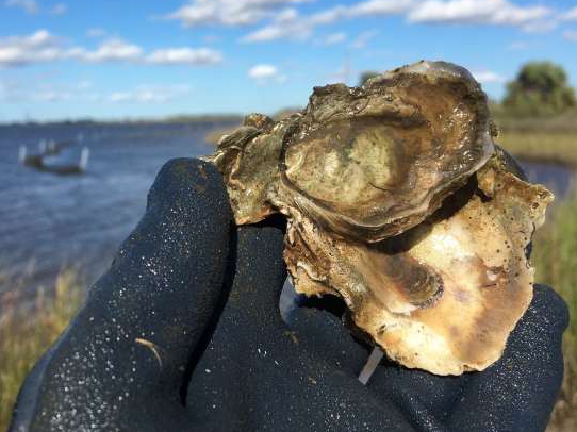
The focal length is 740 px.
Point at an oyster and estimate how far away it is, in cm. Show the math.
Pixel: (397, 212)
Endpoints: (250, 116), (515, 320)
Apparent size = √((515 - 250)² + (320 - 116)²) = 334 px
Physical size ≈ 9.5 cm
Distance = focal length × physical size / apparent size = 740 × 9.5 / 334 = 21.0 cm
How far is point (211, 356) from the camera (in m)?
0.191
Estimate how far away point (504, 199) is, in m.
0.219
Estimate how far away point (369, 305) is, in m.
0.211
